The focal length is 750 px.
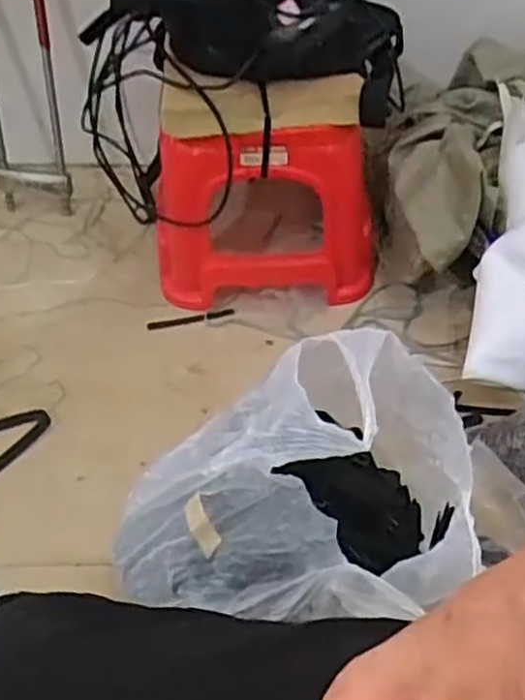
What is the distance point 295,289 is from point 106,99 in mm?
373

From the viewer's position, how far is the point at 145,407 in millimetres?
1021

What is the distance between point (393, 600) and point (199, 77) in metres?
0.675

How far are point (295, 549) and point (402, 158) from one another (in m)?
0.700

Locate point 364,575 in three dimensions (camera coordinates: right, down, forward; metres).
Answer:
(0.080, 0.177, 0.568)

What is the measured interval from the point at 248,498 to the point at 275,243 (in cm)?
73.2

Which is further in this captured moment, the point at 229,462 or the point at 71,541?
the point at 71,541

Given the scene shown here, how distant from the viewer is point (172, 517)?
0.656 m

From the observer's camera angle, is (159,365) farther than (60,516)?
Yes

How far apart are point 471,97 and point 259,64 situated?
365 millimetres

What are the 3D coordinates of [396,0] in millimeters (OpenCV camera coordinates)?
(276, -698, 1594)

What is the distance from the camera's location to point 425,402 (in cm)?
69.4

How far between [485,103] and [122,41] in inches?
20.80

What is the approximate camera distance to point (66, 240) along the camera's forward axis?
124.0 cm

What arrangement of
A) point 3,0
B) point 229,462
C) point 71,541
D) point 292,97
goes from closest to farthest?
point 229,462, point 71,541, point 292,97, point 3,0

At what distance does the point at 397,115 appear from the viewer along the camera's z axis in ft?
3.588

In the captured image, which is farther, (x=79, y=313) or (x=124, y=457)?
(x=79, y=313)

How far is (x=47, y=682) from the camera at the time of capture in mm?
348

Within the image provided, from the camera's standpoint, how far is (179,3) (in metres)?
0.928

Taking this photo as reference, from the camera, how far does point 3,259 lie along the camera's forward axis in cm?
122.1

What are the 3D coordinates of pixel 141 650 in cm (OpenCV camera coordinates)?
(-5.8, 14.6, 35.8)

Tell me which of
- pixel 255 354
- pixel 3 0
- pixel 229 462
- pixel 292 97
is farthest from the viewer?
pixel 3 0

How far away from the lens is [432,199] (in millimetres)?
1031
